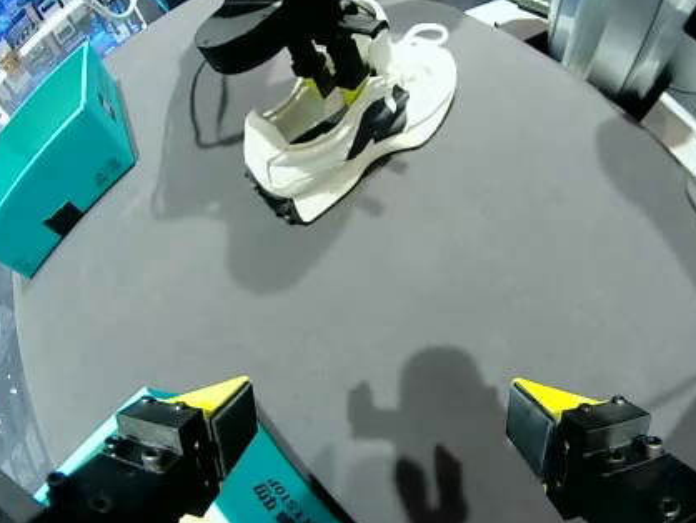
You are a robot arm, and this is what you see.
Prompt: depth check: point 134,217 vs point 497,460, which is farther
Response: Point 134,217

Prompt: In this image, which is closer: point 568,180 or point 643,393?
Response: Point 643,393

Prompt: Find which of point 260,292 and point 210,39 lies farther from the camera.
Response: Point 260,292

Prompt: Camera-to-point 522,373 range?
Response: Approx. 10.8 inches

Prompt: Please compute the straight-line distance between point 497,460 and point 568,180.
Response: Approx. 12.1 inches

